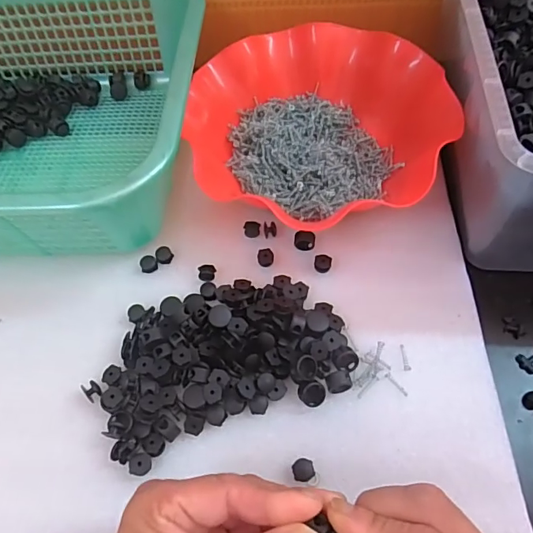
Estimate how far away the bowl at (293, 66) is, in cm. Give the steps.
Edges: (182, 126), (464, 126)
True size ≈ 24.6 cm
Size in the image = 464 − 182 = 282 px
Focal length ≈ 460 px
Depth = focal length × true size ÷ size in the image = 460 × 24.6 ÷ 282 = 40.1 cm
